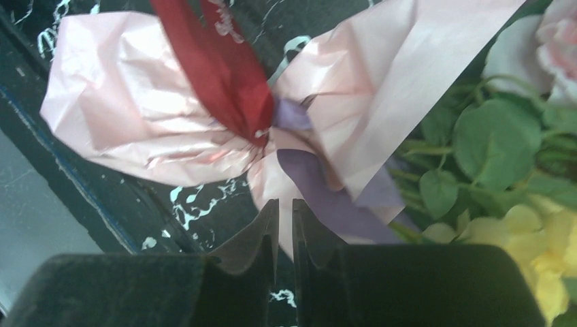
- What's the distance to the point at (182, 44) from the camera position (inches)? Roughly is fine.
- about 6 inches
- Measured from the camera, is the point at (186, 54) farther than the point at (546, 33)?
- yes
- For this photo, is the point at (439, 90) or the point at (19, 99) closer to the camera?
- the point at (439, 90)
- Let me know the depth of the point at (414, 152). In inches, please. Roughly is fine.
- about 6 inches
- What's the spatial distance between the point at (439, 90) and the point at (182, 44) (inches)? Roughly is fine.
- about 5 inches
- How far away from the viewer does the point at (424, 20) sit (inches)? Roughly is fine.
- about 4 inches
